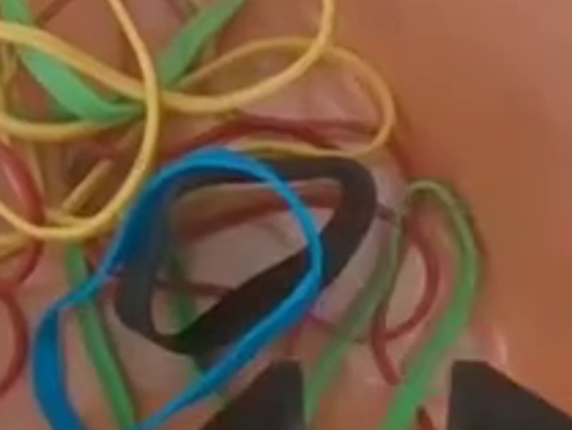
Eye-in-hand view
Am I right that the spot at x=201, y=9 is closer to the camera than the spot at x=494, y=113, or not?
No

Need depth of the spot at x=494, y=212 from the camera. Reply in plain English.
The spot at x=494, y=212 sits about 0.175 meters away.

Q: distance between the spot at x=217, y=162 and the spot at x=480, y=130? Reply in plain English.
It's about 0.049 meters.

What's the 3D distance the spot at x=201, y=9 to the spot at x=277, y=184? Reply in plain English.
0.055 meters or so.

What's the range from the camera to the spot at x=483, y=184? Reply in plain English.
It's roughly 0.174 meters from the lens.

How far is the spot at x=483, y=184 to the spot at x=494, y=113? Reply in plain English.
Around 0.020 meters, point to point.

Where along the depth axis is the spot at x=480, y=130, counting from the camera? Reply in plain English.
The depth is 0.166 meters.

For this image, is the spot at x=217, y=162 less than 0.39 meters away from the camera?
Yes

